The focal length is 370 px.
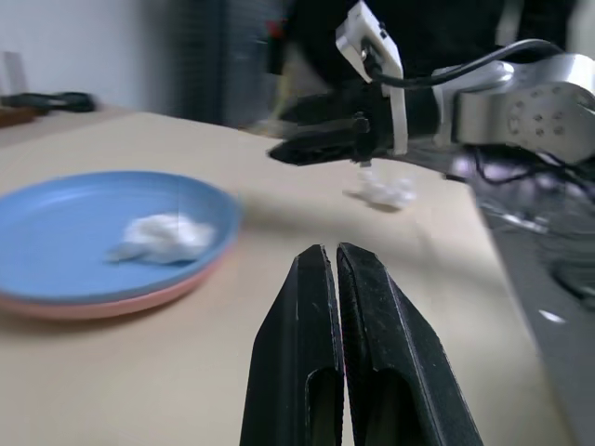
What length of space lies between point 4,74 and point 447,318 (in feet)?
2.77

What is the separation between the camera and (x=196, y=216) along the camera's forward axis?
0.33 metres

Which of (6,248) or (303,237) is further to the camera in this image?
(303,237)

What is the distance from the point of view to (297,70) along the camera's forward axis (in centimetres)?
83.7

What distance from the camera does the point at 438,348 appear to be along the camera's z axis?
0.06 meters

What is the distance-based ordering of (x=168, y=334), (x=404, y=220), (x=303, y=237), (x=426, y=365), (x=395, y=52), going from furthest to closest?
(x=404, y=220)
(x=303, y=237)
(x=395, y=52)
(x=168, y=334)
(x=426, y=365)

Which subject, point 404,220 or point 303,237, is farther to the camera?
point 404,220

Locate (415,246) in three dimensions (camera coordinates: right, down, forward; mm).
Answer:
(118, 22, 370)

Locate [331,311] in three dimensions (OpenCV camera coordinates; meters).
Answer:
(0.006, 0.016, 0.068)

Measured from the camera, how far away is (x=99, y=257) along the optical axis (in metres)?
0.28

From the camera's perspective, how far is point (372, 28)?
24.9 cm

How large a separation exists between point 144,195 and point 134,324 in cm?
16.7

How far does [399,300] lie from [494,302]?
0.918 ft

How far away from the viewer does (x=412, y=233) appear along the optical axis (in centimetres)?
39.5

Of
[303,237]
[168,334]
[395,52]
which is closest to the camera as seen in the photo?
[168,334]

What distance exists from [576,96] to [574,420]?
8.52 inches

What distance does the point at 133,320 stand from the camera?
0.23 metres

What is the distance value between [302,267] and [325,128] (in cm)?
25.5

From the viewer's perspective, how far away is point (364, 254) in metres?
0.09

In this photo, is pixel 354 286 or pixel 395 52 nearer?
pixel 354 286

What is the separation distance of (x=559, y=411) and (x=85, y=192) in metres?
0.41

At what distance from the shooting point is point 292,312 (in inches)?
2.67

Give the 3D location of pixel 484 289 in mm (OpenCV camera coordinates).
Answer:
(164, 57, 320)
